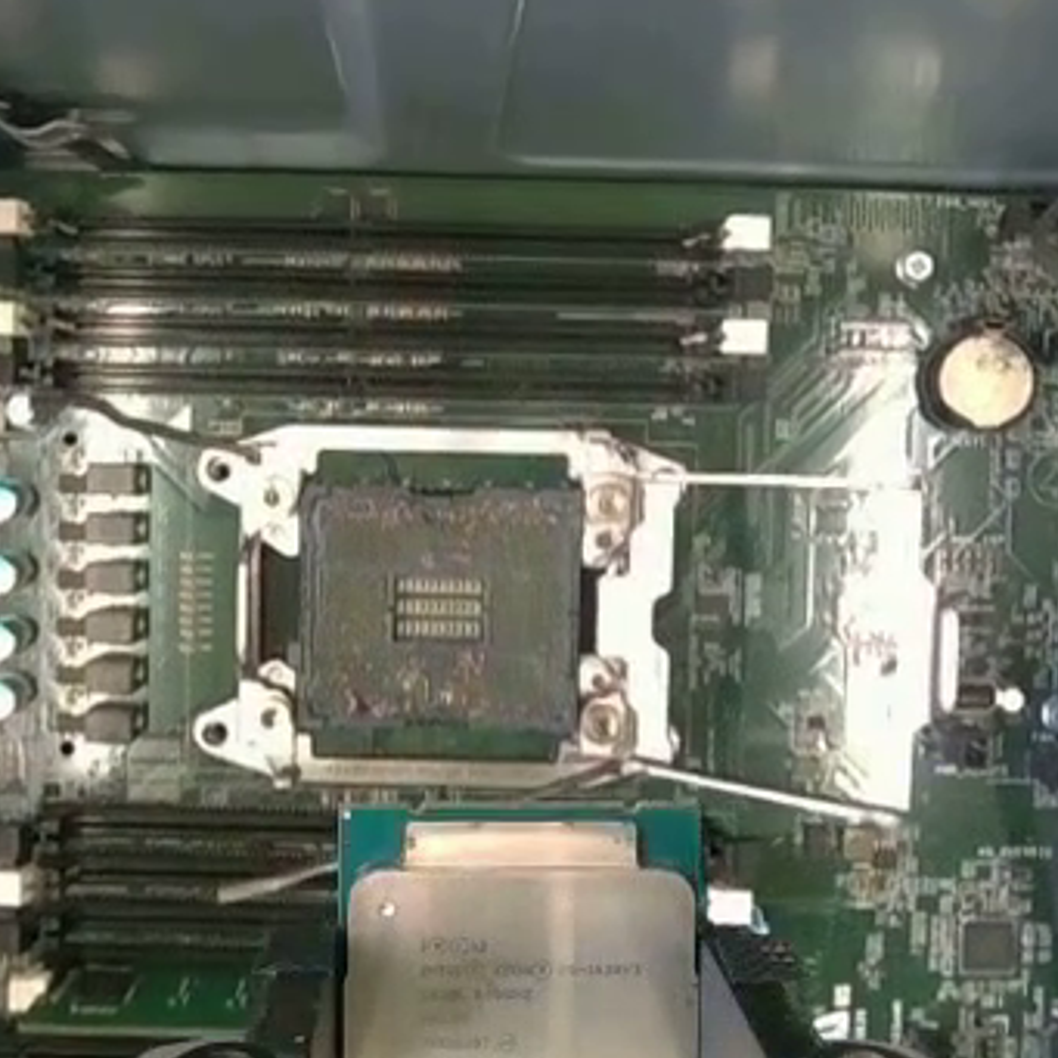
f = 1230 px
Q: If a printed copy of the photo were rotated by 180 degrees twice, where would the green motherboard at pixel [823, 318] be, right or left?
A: right
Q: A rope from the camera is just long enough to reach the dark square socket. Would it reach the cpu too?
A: yes
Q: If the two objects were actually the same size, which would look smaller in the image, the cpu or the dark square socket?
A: the dark square socket
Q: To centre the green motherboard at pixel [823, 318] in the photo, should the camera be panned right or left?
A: right
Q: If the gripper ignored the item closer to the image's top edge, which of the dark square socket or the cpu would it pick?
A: the cpu
